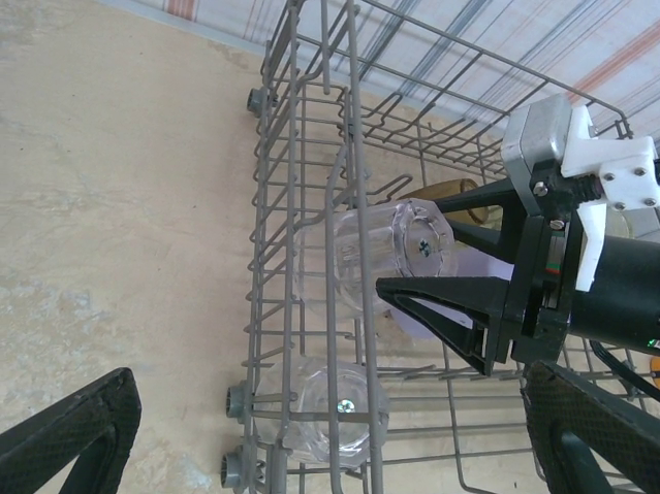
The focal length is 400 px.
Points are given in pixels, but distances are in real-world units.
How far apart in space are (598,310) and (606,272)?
0.019 metres

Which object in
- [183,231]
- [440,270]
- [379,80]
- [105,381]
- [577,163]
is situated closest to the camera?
[105,381]

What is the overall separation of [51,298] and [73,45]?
0.277 metres

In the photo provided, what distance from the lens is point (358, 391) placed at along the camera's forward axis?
27.2 cm

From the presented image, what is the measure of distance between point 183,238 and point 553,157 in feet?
1.098

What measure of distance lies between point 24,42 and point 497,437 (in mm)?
669

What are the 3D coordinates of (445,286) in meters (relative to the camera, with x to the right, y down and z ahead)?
(0.061, 0.021, 0.213)

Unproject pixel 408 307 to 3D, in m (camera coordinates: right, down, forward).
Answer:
(0.047, 0.036, 0.241)

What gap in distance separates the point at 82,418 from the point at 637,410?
9.7 cm

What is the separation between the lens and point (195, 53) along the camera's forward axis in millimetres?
487

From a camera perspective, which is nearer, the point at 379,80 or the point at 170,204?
the point at 170,204

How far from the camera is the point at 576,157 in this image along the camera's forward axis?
15.8 centimetres

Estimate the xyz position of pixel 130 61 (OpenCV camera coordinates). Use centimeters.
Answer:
(-22.5, -20.9, 44.5)

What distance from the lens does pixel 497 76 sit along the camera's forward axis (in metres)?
0.629

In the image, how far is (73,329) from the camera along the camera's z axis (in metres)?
0.331

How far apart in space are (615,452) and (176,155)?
43.8 cm

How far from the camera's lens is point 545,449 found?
8.6 centimetres

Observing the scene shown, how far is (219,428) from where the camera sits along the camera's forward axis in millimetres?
351

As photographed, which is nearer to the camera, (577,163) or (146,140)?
(577,163)

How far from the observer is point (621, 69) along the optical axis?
62.4 cm

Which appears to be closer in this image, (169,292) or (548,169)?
(548,169)

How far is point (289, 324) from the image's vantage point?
0.800 feet

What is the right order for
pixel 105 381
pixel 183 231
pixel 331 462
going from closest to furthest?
pixel 105 381 < pixel 331 462 < pixel 183 231
